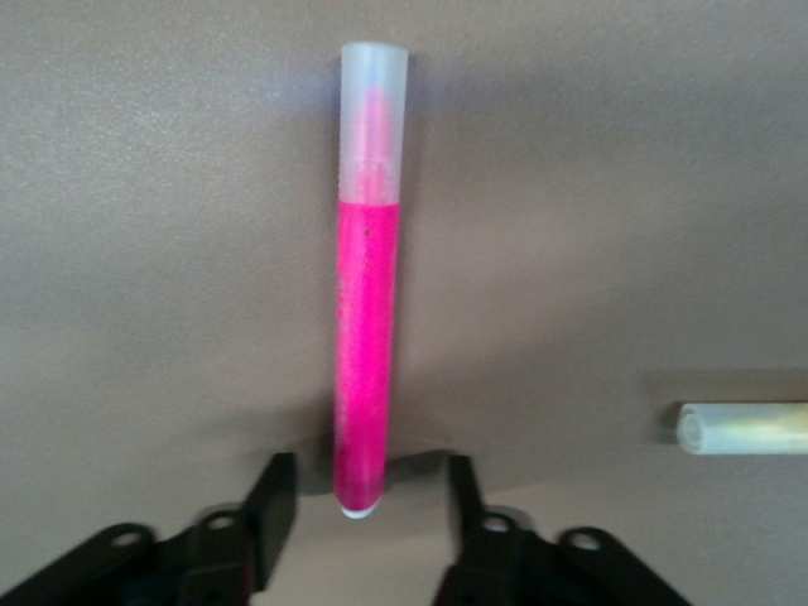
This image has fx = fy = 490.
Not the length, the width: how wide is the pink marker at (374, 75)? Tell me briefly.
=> Close to 1.5 cm.
